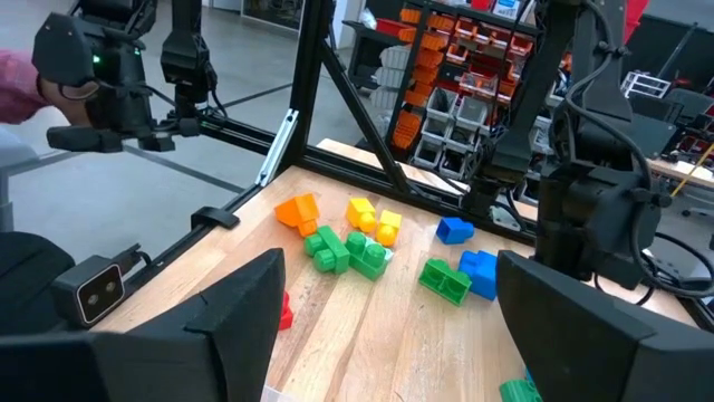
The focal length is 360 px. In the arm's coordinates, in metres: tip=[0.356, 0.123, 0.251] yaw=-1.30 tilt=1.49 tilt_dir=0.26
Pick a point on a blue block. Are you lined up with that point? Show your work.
Blue block: pixel (476, 264)
Going straight down, the gripper lands: below the image
Offset right in the image ≈ 0.201 m
Offset up in the image ≈ 0.334 m
Image right, in the arm's axes = (cos(yaw), sin(yaw)) = (cos(-1.30), sin(-1.30)) = (0.267, -0.964)
Image up, in the arm's axes = (-sin(yaw), cos(yaw)) = (0.964, 0.267)
Move = offset right · image right + offset up · image up = 0.201 · (0.267, -0.964) + 0.334 · (0.964, 0.267) = (0.376, -0.105) m
Goal = tip + move = (0.356, 0.123) + (0.376, -0.105) = (0.732, 0.018) m
Distance to move = √(0.376² + (-0.105)²) = 0.390 m
Lined up (within 0.02 m)? 0.390 ≥ 0.02, so no
